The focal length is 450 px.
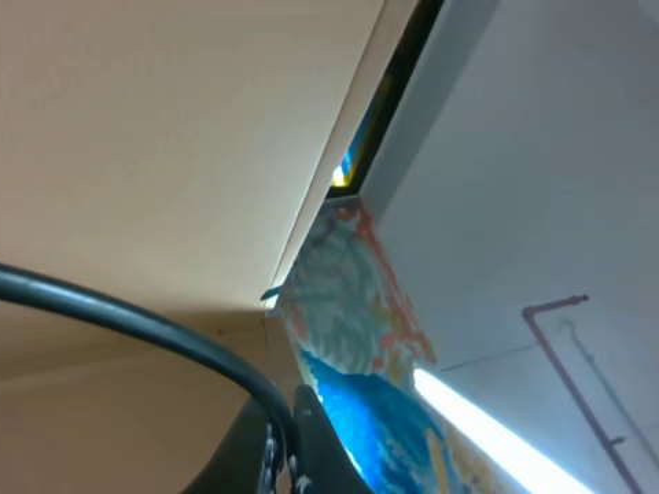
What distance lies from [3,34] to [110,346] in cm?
63.6

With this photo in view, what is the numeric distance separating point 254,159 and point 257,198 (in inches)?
2.96

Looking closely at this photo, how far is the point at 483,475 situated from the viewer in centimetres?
228.0

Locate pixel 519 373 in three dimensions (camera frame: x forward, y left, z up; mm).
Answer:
(2498, -1019, -686)

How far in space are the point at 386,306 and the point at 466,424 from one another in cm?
115.4

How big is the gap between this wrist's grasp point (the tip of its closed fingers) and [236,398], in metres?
0.854

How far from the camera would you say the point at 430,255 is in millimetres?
2891

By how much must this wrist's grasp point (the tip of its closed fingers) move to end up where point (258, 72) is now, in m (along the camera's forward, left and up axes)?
(0.303, 0.054, 0.192)

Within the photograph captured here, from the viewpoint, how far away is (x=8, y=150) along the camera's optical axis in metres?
0.368

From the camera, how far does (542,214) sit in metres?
2.134

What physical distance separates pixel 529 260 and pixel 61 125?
227.1 cm

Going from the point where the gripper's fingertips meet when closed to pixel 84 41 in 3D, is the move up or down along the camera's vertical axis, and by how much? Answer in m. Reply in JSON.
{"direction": "up", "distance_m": 0.187}

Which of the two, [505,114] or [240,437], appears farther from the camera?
[505,114]

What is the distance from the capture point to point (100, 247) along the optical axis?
21.18 inches

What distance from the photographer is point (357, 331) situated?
107.32 inches

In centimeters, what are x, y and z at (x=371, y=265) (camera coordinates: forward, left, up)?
(300.7, -27.0, -12.3)

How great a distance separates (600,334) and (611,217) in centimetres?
55.6

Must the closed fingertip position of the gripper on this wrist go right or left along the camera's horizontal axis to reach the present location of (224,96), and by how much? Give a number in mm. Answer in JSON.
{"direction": "left", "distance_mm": 88}

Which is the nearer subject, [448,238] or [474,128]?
[474,128]

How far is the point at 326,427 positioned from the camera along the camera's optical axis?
7.2cm

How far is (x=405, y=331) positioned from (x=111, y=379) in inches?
86.90

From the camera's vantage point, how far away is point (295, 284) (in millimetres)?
2748

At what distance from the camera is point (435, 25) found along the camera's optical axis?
228.3cm

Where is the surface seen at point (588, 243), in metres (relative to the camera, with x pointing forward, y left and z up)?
(2.000, -1.098, 0.015)

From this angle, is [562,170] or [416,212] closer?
[562,170]

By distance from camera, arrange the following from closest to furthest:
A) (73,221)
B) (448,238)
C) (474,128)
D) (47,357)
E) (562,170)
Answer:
(73,221) → (47,357) → (562,170) → (474,128) → (448,238)

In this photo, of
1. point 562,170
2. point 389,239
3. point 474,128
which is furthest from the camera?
point 389,239
